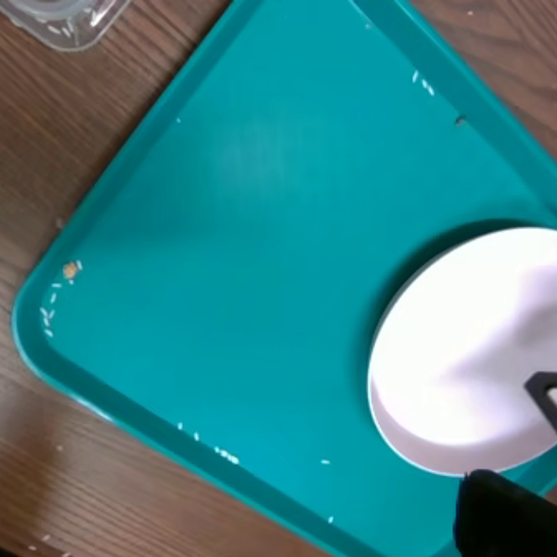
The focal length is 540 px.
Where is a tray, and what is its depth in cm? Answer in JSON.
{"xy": [327, 156], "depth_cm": 32.5}
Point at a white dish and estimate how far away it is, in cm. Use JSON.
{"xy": [508, 312], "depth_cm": 37.6}
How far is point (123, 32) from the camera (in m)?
0.291
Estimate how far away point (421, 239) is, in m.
0.351
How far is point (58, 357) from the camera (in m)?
0.346
